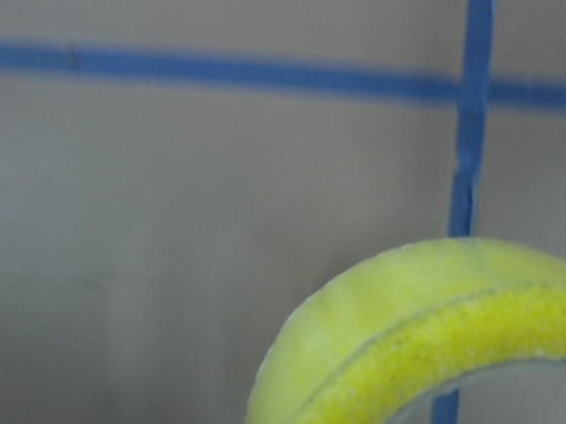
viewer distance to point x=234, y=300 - 10 in
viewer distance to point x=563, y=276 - 5 in
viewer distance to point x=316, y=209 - 10 in
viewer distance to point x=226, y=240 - 10 in
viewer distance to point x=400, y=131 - 10 in
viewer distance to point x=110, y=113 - 10 in
